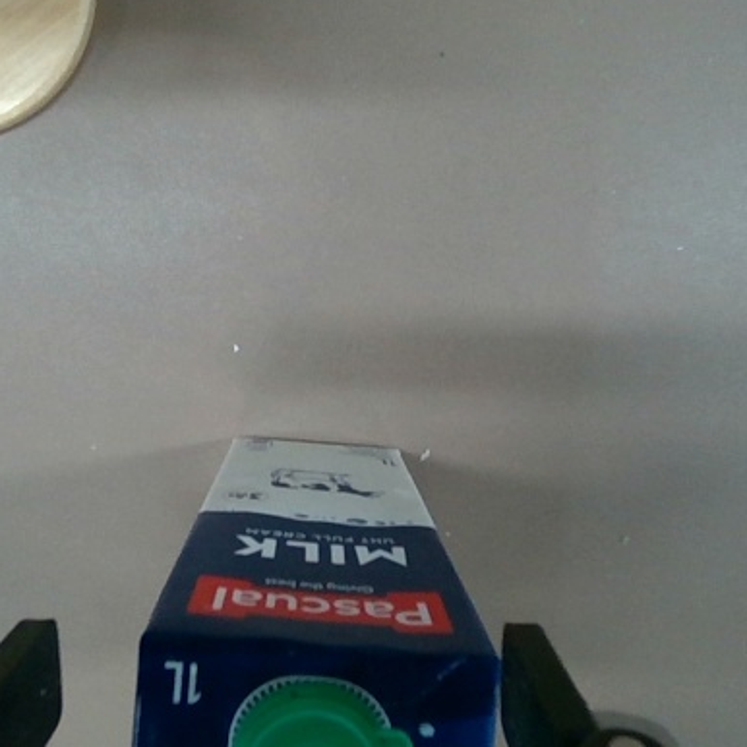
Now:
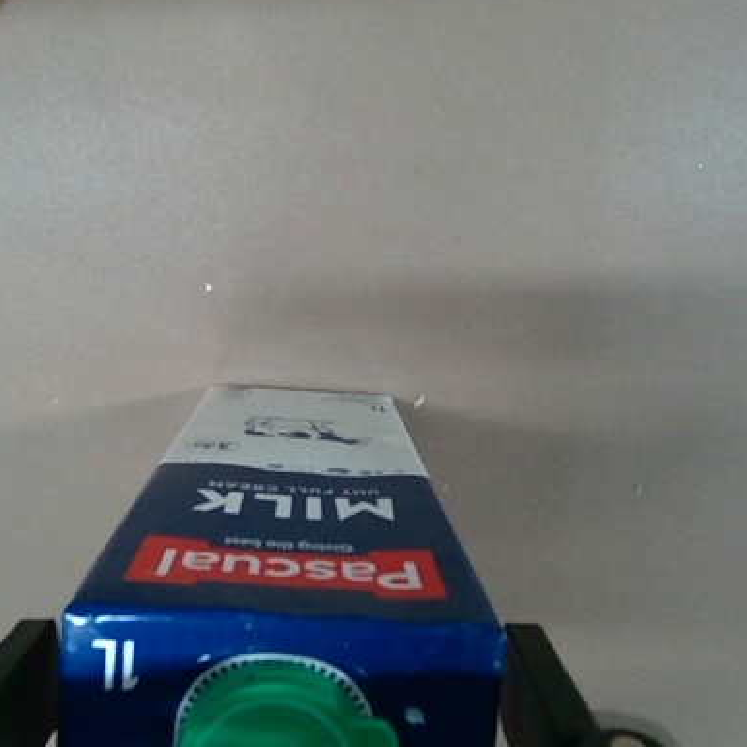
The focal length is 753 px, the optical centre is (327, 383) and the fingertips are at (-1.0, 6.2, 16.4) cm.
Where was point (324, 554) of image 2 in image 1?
[349, 594]
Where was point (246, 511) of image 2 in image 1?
[280, 556]
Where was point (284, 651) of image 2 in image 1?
[319, 674]
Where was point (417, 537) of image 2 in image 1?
[426, 580]
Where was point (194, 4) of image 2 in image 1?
[231, 99]
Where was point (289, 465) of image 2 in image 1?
[313, 515]
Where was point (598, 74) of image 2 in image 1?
[589, 166]
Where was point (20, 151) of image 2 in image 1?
[70, 224]
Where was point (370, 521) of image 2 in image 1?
[386, 566]
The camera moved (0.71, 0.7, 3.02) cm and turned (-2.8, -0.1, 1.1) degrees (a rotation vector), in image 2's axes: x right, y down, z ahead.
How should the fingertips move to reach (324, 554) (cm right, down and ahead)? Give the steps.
Match in image 1: (349, 594)
Lens distortion: small
With the camera's turn undone = (349, 594) rotated by (2.8, 0.1, -1.1) degrees = (354, 554)
Disparity in x = 354 - 324 = 30 px
Pixels from centre = 354 - 327 = 27 px
Depth = (focal length × move right - pixels from centre × move ahead) / disparity = (753 × 0.71 - 27 × 3.02) / 30 = (534.63 - 81.54) / 30 = 453.09 / 30 = 15.1 cm
Right of the camera = (x - centre x) × depth / focal length = (324 - 327) × 15.1 / 753 = -0.1 cm
Down from the camera = (y - centre y) × depth / focal length = (554 - 383) × 15.1 / 753 = 3.4 cm
Offset = (right, down, depth) - fingertips = (-0.1, 3.4, 15.1) - (-1.0, 6.2, 16.4) = (0.9, -2.8, -1.3) cm
Between the fingers? no
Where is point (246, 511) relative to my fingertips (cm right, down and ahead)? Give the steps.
Match in image 1: (280, 556)
Lens distortion: small
With the camera's turn undone = (280, 556) rotated by (2.8, 0.1, -1.1) degrees = (285, 518)
Disparity in x = 285 - 246 = 39 px
Pixels from centre = 285 - 327 = -42 px
Depth = (focal length × move right - pixels from centre × move ahead) / disparity = (753 × 0.71 - (-42) × 3.02) / 39 = (534.63 - (-126.84)) / 39 = 661.47 / 39 = 17.0 cm
Right of the camera = (x - centre x) × depth / focal length = (246 - 327) × 17.0 / 753 = -1.8 cm
Down from the camera = (y - centre y) × depth / focal length = (511 - 383) × 17.0 / 753 = 2.9 cm
Offset = (right, down, depth) - fingertips = (-1.8, 2.9, 17.0) - (-1.0, 6.2, 16.4) = (-0.8, -3.3, 0.6) cm
Between the fingers? no
